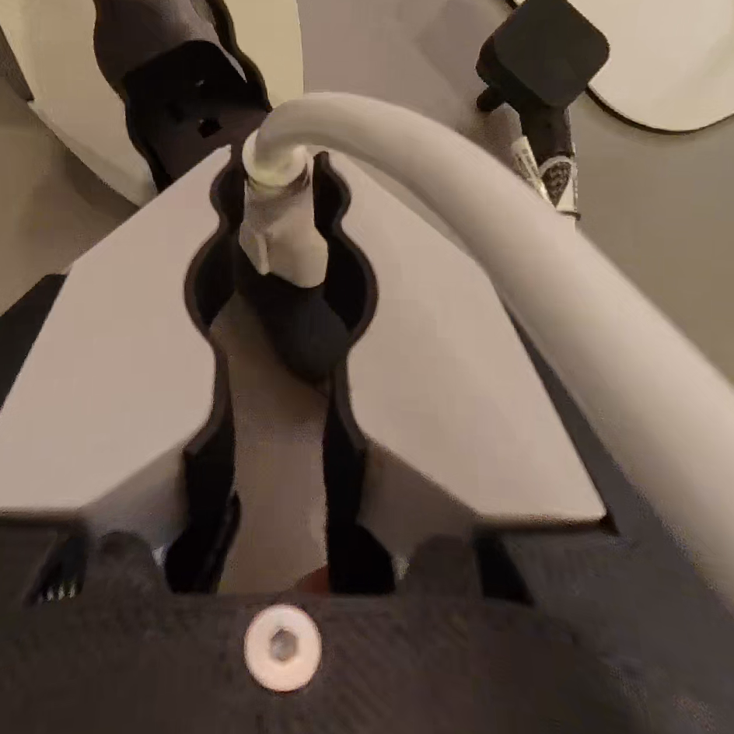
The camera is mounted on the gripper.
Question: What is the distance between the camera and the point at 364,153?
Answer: The camera is 8.1 centimetres from the point at 364,153.

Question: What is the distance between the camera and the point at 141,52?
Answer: The camera is 21.7 centimetres from the point at 141,52.

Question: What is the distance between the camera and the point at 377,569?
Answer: The camera is 18.5 centimetres from the point at 377,569.

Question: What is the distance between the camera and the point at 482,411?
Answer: The camera is 8.0 centimetres from the point at 482,411.

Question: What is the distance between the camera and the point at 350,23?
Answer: The camera is 23.4 centimetres from the point at 350,23.

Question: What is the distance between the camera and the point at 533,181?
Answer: The camera is 19.8 centimetres from the point at 533,181.

